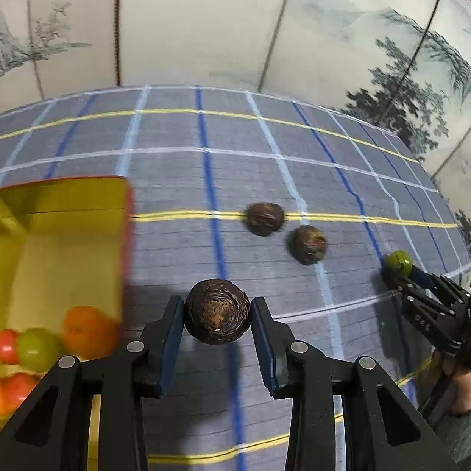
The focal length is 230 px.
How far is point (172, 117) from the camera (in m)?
0.32
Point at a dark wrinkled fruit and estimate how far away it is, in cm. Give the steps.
Pixel: (216, 309)
Edges: (216, 278), (216, 344)
Size in pixels = 344 − 278 = 66 px
True size ≈ 3.5 cm
Depth = focal length × true size / size in pixels = 230 × 3.5 / 66 = 12.2 cm
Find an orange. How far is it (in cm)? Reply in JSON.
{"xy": [89, 335], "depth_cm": 13.2}
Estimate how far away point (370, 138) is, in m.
0.43
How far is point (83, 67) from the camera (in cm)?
55.9
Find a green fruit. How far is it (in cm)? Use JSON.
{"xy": [37, 345], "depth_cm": 11.7}
